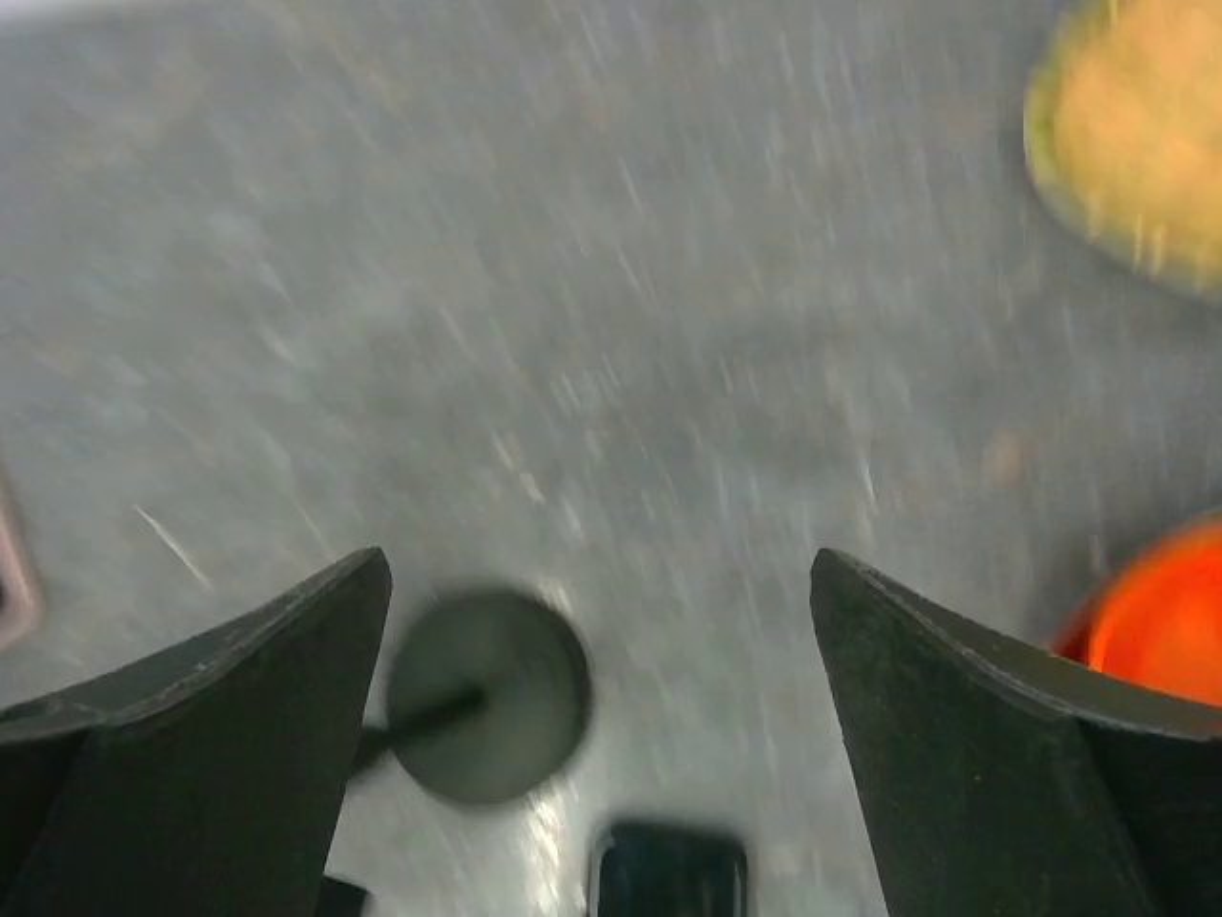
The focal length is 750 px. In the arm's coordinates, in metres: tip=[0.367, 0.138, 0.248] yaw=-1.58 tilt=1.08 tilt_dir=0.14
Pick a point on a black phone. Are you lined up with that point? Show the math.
Black phone: pixel (652, 870)
Where the gripper would land if it went straight down: (727, 588)
Offset right in the picture ≈ -0.039 m
Offset up in the picture ≈ -0.129 m
Picture right, in the arm's axes = (cos(yaw), sin(yaw)) = (cos(-1.58), sin(-1.58)) = (-0.009, -1.000)
Picture up, in the arm's axes = (-sin(yaw), cos(yaw)) = (1.000, -0.009)
Move = offset right * picture right + offset up * picture up = -0.039 * (-0.009, -1.000) + (-0.129) * (1.000, -0.009) = (-0.129, 0.040) m
Target = tip + move = (0.367, 0.138) + (-0.129, 0.040) = (0.238, 0.178) m
Distance to move = sqrt((-0.129)^2 + 0.040^2) = 0.135 m
Lined up (within 0.02 m)? 0.135 >= 0.02, so no
